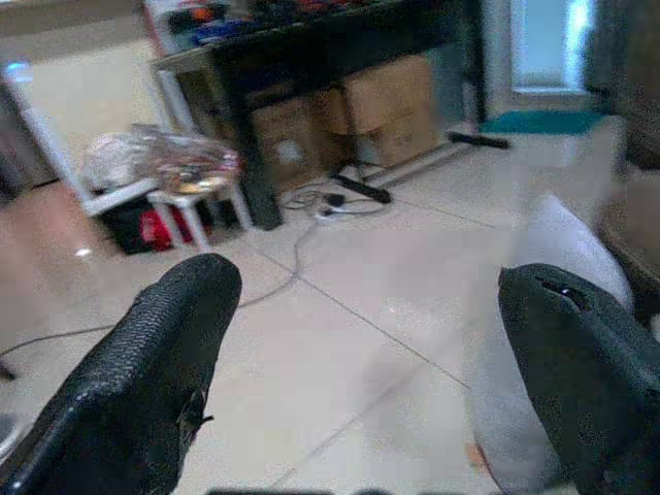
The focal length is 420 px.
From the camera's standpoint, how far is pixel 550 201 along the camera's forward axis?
62.3cm

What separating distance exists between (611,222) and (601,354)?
1.984 ft

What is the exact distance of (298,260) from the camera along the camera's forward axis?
1.389 meters

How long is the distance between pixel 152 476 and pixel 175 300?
28mm

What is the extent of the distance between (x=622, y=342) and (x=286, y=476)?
0.806 m

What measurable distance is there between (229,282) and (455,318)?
0.949m

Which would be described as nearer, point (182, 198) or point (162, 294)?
point (162, 294)

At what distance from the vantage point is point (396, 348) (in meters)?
0.947

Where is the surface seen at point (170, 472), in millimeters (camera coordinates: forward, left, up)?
(71, 28, -39)

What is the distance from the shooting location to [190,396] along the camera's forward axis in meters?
0.072

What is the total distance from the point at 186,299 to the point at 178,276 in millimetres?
13

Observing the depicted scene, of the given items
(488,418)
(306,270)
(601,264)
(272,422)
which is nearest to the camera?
(601,264)

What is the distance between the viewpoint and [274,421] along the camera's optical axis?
0.858 metres

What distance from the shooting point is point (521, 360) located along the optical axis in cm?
9.5

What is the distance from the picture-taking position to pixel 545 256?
531 millimetres

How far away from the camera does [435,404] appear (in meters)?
0.805

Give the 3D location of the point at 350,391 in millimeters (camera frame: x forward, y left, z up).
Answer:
(878, -28, -304)

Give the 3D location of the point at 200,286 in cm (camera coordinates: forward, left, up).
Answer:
(8.1, 2.6, -0.8)

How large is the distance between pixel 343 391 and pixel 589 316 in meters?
0.863

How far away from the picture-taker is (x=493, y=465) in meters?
0.644

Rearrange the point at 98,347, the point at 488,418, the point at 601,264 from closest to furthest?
1. the point at 98,347
2. the point at 601,264
3. the point at 488,418

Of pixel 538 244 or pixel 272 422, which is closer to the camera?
pixel 538 244

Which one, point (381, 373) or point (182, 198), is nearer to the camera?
point (381, 373)
